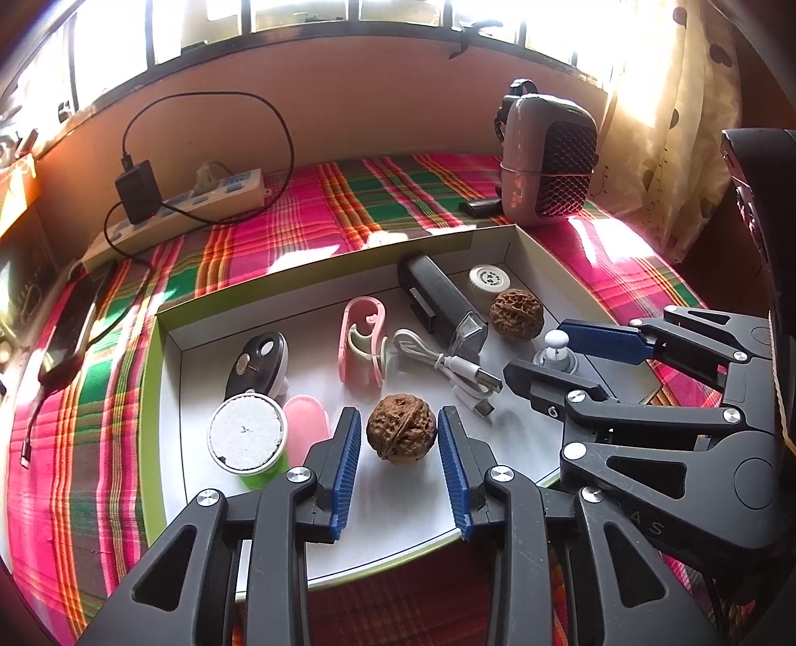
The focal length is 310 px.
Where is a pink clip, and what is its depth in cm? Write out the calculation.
Position in the image: (366, 312)
Opposite edges: (340, 339), (386, 342)
Span in pixels = sqrt((386 - 340)**2 + (342 - 339)**2) = 46 px
Real span ~ 2.3 cm
Depth = focal length * real span / span in pixels = 310 * 2.3 / 46 = 15.5 cm
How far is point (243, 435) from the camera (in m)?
0.099
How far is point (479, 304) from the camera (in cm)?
18.4
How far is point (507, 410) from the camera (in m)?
0.145
